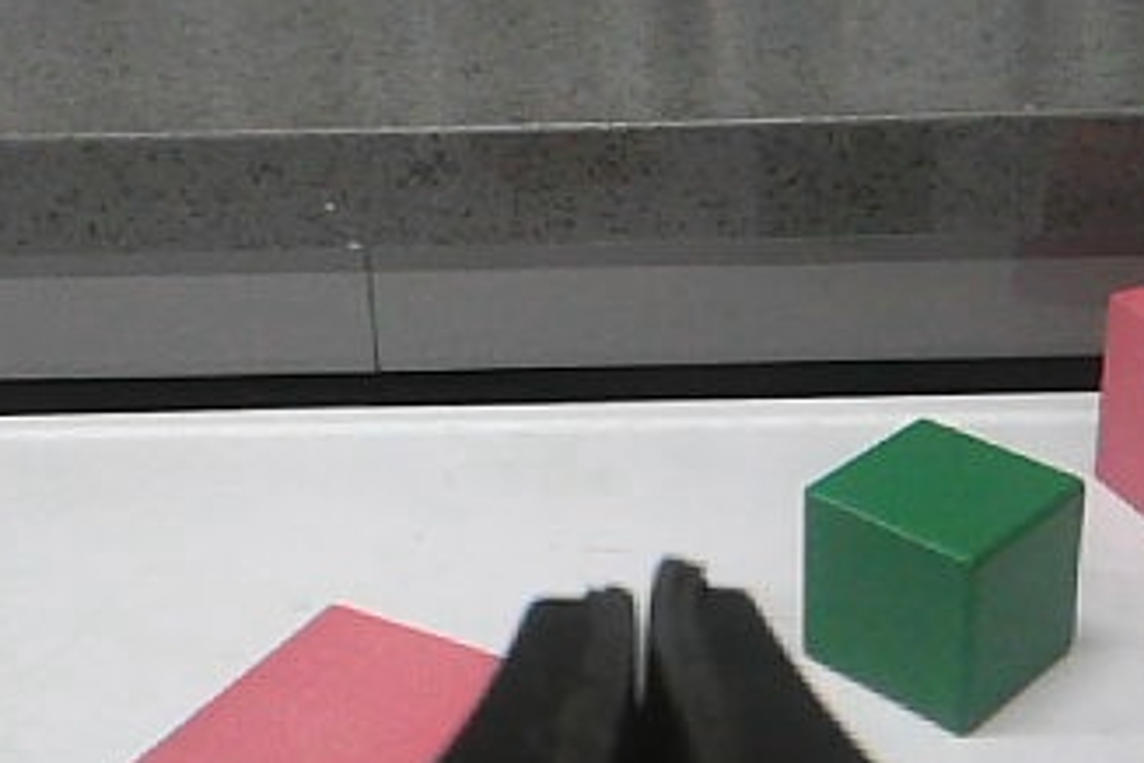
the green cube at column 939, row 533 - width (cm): 7.2
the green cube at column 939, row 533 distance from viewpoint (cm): 39.3
